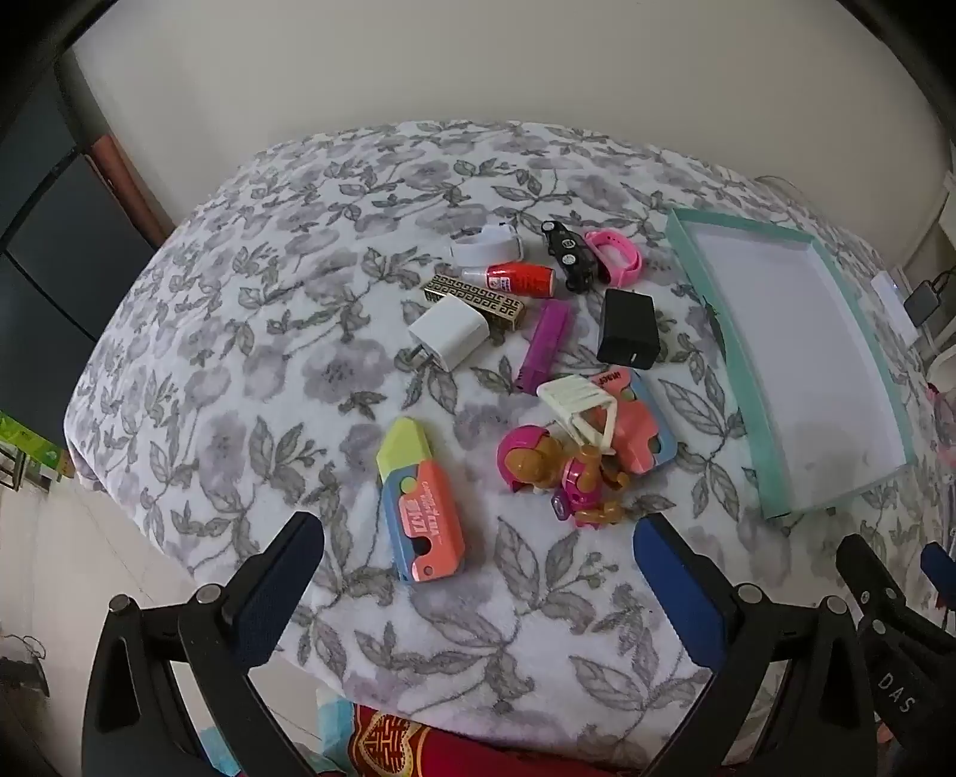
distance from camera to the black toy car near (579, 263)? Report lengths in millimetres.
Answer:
254 millimetres
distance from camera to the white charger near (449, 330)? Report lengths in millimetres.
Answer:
245 millimetres
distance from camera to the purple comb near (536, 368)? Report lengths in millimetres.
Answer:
244 millimetres
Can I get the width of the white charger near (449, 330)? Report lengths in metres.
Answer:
0.044 metres
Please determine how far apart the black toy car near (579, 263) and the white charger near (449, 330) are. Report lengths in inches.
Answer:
4.4 inches
